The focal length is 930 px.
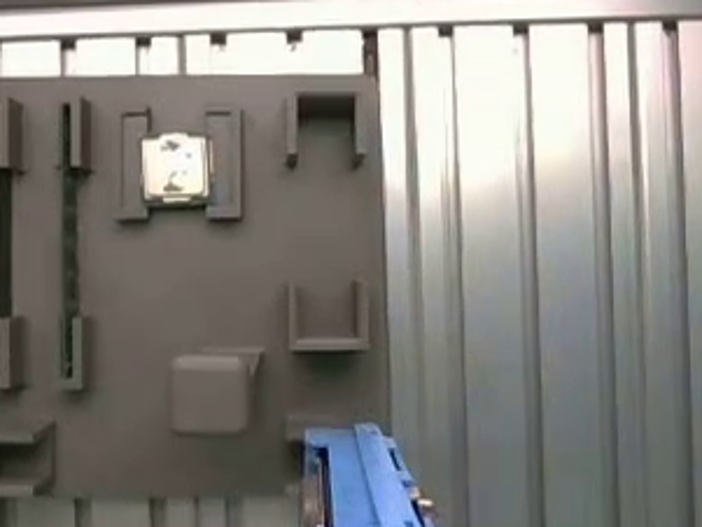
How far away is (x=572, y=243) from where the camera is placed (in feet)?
1.620

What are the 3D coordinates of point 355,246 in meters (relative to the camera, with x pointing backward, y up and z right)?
(-0.480, 0.009, 0.002)

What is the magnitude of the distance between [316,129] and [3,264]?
0.174 metres

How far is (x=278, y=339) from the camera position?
1.558 ft

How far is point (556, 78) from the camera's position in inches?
19.47

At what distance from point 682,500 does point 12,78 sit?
0.416 meters

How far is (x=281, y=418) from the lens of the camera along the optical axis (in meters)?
0.477

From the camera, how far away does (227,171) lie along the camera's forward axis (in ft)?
1.529

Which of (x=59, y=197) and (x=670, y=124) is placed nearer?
(x=59, y=197)

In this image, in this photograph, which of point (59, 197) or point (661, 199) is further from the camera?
point (661, 199)

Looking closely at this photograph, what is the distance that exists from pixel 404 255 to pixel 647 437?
16.1 cm

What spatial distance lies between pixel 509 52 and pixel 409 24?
0.181 feet

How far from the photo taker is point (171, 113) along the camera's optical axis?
472mm

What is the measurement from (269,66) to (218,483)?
22.0 centimetres

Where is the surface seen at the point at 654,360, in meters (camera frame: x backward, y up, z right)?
(-0.495, -0.051, 0.160)

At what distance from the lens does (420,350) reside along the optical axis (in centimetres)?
48.9

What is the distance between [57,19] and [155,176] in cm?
10.4

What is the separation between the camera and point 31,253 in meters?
0.468

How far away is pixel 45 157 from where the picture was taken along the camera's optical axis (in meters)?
0.468

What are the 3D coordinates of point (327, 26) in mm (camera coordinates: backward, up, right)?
(-489, 125, -13)
